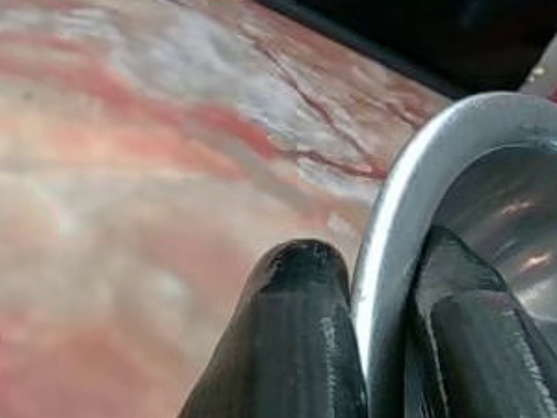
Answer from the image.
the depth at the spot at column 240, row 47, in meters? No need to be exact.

Depth: 0.62 meters.

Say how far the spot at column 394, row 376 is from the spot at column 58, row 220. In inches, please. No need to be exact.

Straight line: 9 inches.

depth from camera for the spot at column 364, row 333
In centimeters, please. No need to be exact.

It's about 8 centimeters away.

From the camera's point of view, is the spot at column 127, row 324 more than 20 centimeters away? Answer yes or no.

Yes.

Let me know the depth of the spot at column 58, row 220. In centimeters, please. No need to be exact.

Close to 29 centimeters.

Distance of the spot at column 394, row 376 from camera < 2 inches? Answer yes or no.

No.

